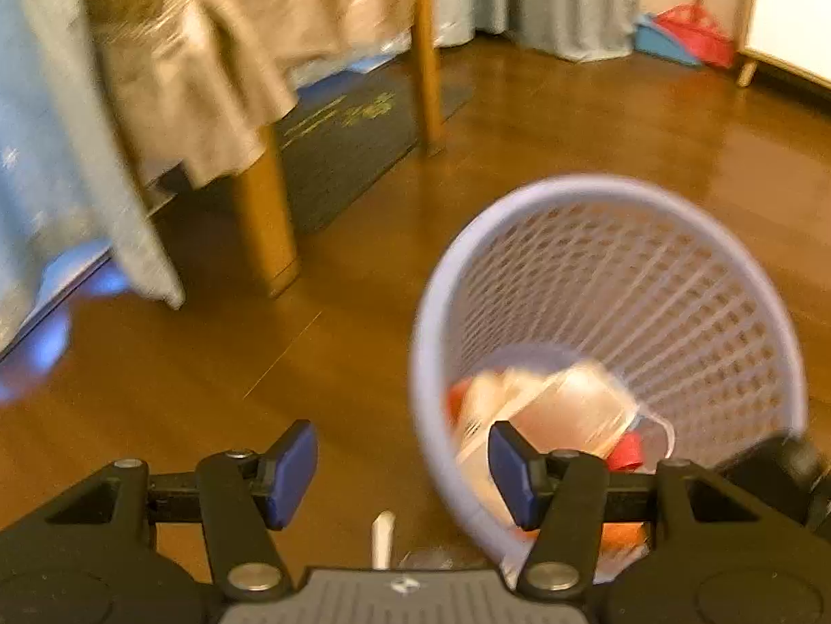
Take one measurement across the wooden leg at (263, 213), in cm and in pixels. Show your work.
Physical size ≈ 5.8 cm
Edge pixels: (238, 218), (289, 209)
Size in the image = √((289 - 238)² + (218 - 209)²) = 52 px
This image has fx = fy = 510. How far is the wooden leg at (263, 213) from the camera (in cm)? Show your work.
Depth = focal length × physical size / size in the image = 510 × 5.8 / 52 = 56.9 cm
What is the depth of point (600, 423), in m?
0.252
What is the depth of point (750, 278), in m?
0.254
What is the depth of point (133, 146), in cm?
49.2
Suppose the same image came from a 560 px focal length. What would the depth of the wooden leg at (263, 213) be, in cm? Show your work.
Depth = focal length × physical size / size in the image = 560 × 5.8 / 52 = 62.5 cm
